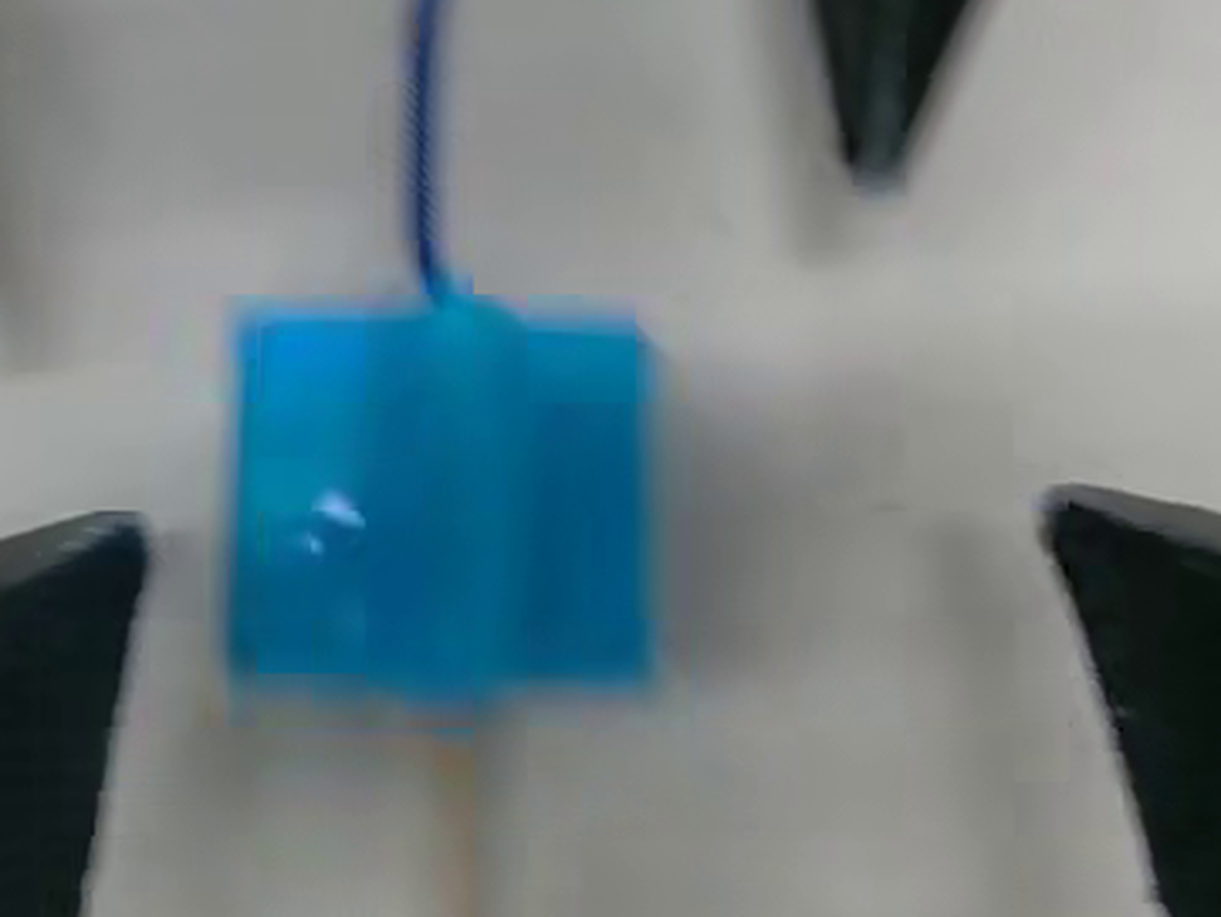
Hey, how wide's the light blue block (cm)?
3.2 cm
